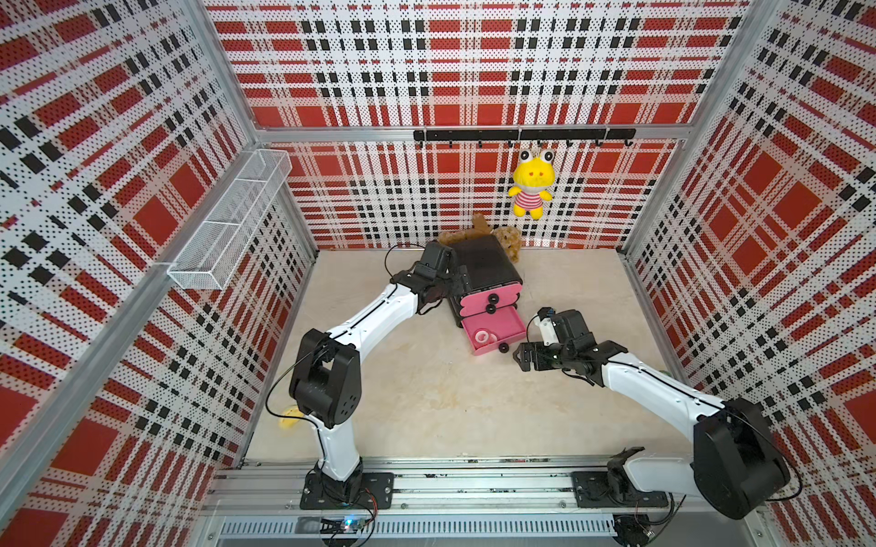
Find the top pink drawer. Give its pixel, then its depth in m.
(510, 289), 0.906 m
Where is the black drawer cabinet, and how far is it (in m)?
(487, 266), 0.971 m
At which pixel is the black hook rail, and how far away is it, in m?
(480, 135), 0.903 m
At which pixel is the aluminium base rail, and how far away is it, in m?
(430, 498), 0.742 m
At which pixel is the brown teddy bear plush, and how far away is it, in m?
(512, 239), 1.158 m
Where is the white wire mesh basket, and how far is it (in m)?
(208, 261), 0.697 m
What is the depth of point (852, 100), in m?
0.57
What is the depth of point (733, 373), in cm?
81.3
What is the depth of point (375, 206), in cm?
115.4
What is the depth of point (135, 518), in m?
0.58
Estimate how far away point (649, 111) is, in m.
0.89
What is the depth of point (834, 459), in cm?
60.0
